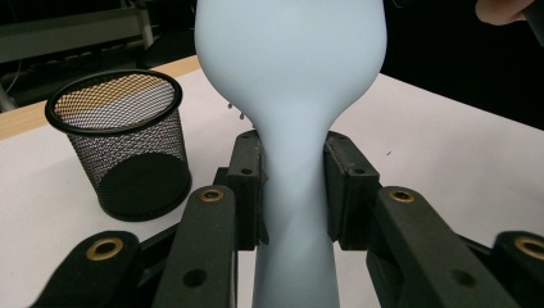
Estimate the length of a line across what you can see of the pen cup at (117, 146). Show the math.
Real size ≈ 12.2 cm
Opposite edges: (110, 72), (125, 219)
Size in the image = sqrt((125 - 110)^2 + (219 - 72)^2) = 148 px
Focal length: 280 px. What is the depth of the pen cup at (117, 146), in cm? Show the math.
Depth = focal length * real size / size in the image = 280 * 12.2 / 148 = 23.1 cm
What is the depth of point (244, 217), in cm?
8.2
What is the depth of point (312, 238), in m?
0.09
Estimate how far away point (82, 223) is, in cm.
23.2
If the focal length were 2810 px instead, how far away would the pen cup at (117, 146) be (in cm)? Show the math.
Depth = focal length * real size / size in the image = 2810 * 12.2 / 148 = 231.6 cm
